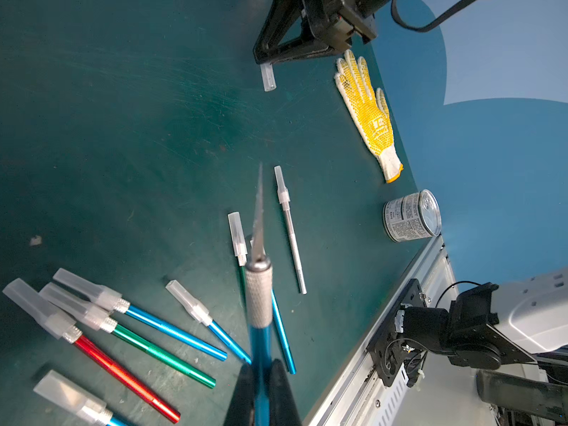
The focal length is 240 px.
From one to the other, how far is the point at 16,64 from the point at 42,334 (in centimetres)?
16.3

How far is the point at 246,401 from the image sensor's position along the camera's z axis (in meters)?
0.068

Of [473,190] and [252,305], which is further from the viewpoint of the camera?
[473,190]

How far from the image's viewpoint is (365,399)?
1.041 feet

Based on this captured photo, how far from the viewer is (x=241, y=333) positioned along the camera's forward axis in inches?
8.51

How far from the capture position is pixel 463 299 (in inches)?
13.80

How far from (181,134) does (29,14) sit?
0.116 meters

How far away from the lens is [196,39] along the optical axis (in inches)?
9.31

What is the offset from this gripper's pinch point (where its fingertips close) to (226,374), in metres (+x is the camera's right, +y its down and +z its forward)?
(-0.042, 0.078, 0.107)

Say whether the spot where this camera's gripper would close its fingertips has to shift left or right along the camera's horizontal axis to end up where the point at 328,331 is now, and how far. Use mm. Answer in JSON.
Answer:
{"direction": "right", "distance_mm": 64}

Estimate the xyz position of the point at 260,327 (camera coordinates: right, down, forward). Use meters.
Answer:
(-0.008, 0.034, 0.075)

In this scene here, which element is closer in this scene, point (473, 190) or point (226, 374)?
point (226, 374)

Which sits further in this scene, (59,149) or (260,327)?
(59,149)

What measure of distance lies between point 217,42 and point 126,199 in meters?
0.185

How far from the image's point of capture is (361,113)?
42.3 cm

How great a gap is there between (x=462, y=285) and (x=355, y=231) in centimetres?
42.6

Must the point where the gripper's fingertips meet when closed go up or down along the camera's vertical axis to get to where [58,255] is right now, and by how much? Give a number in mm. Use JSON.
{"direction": "up", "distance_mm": 30}

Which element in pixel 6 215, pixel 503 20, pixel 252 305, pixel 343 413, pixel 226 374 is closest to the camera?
pixel 252 305

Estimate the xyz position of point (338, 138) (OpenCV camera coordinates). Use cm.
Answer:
(8.1, -10.5, 38.0)

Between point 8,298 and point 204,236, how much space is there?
12.7 cm

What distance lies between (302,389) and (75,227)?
0.848ft

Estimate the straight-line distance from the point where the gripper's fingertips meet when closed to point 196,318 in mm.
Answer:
115

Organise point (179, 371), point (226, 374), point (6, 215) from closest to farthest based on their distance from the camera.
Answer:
point (6, 215) → point (179, 371) → point (226, 374)

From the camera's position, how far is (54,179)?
144 millimetres

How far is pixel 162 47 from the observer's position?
0.211 metres

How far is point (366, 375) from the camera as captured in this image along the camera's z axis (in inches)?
12.91

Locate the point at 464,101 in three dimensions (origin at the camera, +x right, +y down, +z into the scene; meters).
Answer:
(0.331, -0.193, 0.492)
